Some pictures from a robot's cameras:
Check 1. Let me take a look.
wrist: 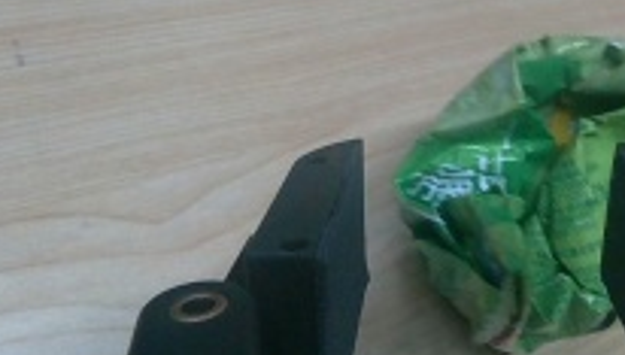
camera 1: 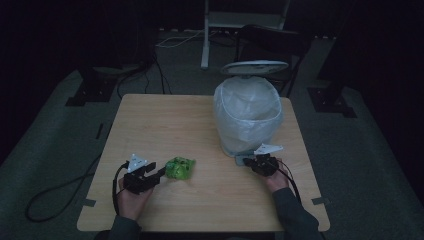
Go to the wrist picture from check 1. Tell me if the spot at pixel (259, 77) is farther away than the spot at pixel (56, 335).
Yes
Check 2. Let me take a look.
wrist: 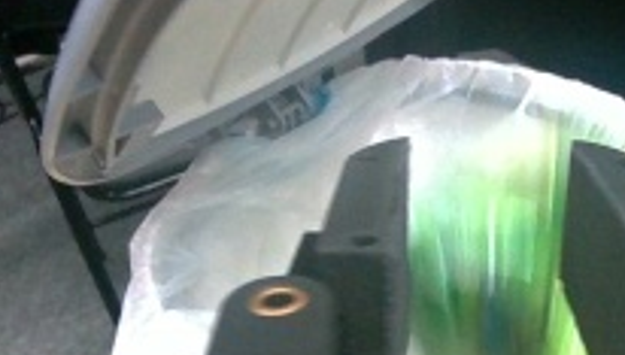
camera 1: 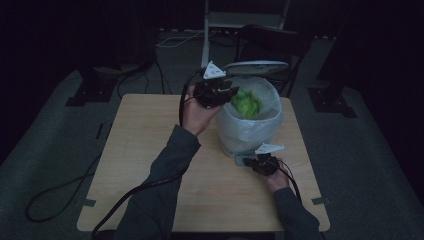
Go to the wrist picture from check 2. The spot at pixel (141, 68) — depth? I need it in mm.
Roughly 131 mm
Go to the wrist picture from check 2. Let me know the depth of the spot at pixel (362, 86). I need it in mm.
Roughly 272 mm
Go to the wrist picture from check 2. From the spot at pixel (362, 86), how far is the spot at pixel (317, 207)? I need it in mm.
Roughly 58 mm
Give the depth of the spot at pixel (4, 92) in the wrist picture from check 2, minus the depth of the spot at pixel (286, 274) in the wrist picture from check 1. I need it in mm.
1881 mm
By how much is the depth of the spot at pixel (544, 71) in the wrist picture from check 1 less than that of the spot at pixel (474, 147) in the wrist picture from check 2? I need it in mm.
117 mm
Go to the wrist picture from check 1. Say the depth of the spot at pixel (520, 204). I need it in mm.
Roughly 149 mm
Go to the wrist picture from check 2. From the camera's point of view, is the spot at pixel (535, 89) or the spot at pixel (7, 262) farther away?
The spot at pixel (7, 262)
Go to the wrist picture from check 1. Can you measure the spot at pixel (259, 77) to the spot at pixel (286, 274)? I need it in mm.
Roughly 149 mm
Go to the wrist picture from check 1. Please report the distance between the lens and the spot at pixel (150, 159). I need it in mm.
Roughly 199 mm
